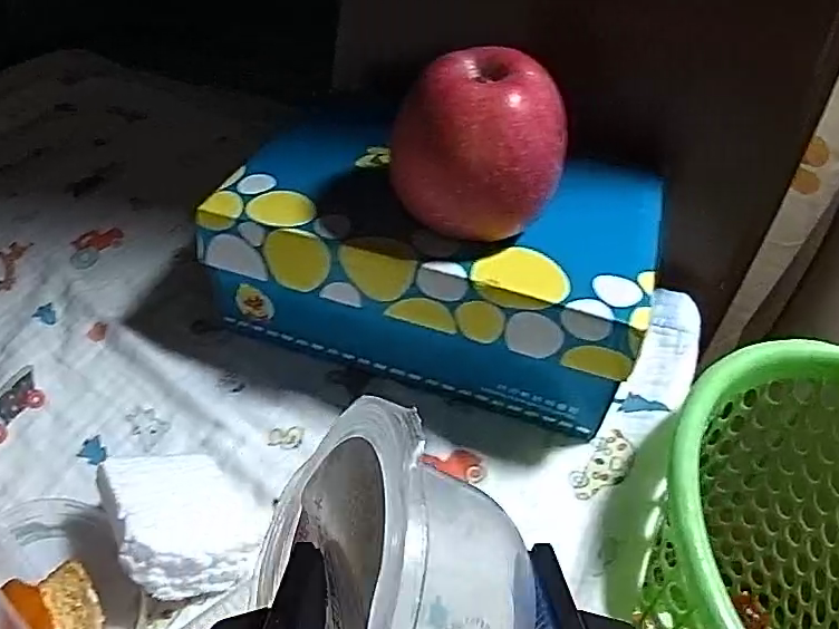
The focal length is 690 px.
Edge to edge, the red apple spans 78 mm.
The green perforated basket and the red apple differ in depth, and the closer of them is the red apple.
